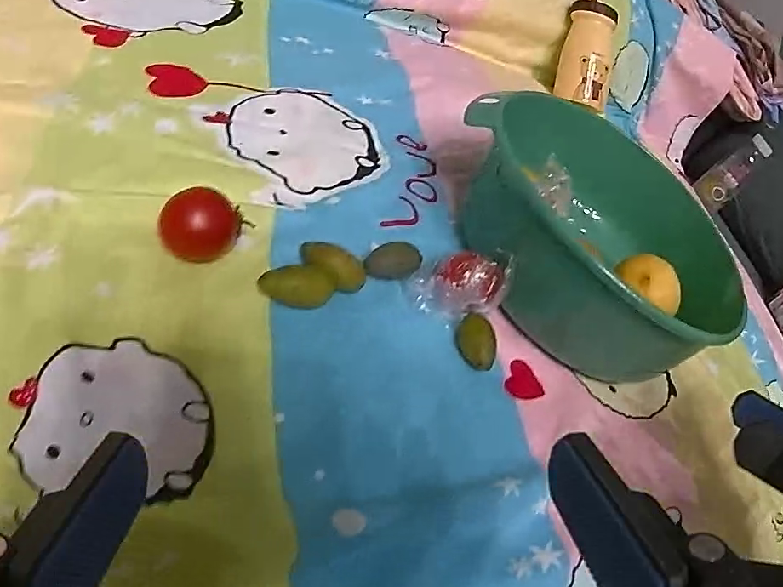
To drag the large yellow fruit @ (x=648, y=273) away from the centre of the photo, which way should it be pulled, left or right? Right.
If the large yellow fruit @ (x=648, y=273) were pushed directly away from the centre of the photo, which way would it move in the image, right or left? Right.
